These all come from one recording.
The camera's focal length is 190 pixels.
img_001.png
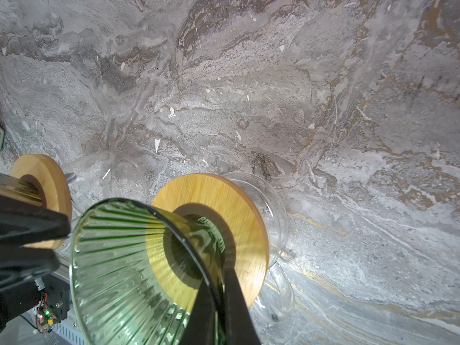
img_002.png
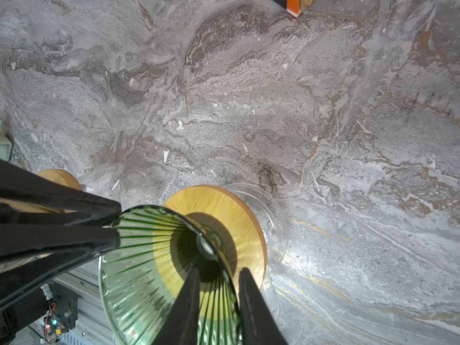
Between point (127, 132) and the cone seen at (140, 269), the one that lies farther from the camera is point (127, 132).
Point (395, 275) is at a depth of 20 cm.
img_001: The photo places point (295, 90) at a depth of 21 cm.
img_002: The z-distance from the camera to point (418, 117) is 19 cm.
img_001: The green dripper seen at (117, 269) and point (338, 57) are 26 cm apart.
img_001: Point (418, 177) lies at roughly 18 cm from the camera.
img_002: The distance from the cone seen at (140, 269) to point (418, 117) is 27 cm.
